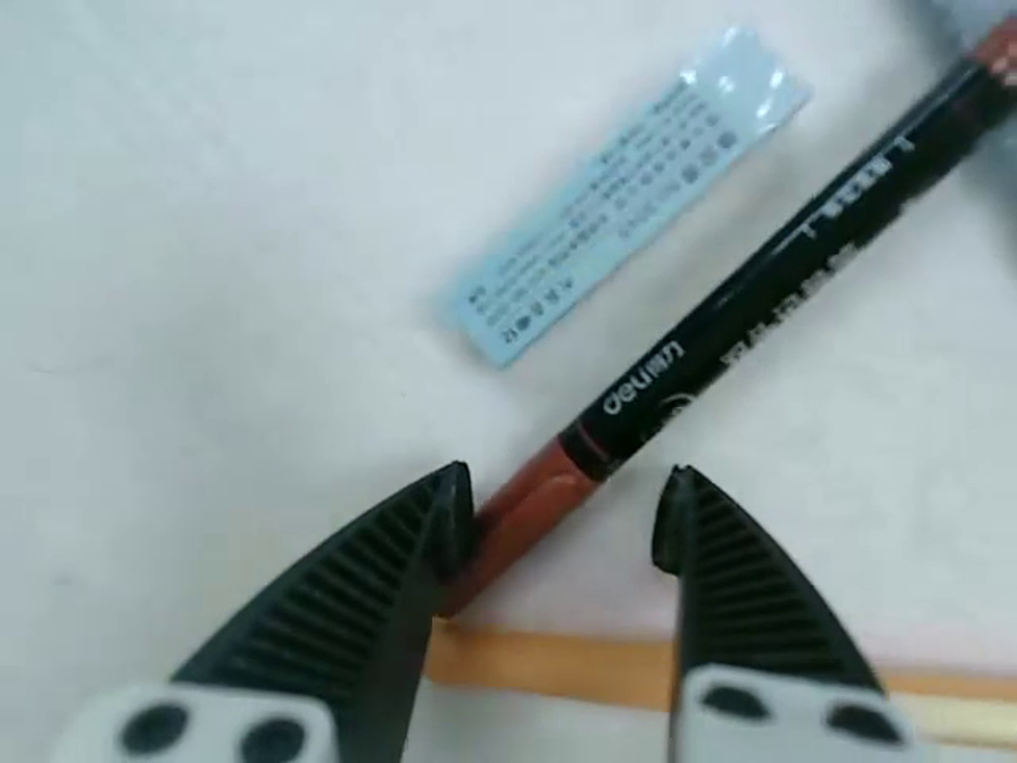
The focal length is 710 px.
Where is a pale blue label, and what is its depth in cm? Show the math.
Location: (630, 191)
Edge pixels: (465, 331), (777, 58)
Size in pixels = √((777 - 465)² + (331 - 58)²) = 415 px
Actual size ≈ 7.0 cm
Depth = focal length · actual size / size in pixels = 710 · 7.0 / 415 = 12.0 cm
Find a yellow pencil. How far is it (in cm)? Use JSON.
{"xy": [636, 666], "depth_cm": 13.8}
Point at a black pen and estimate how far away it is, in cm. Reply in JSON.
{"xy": [747, 302], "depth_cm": 10.2}
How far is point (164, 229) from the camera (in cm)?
15.7
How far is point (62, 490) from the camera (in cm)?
17.2
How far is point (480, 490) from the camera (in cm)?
14.4
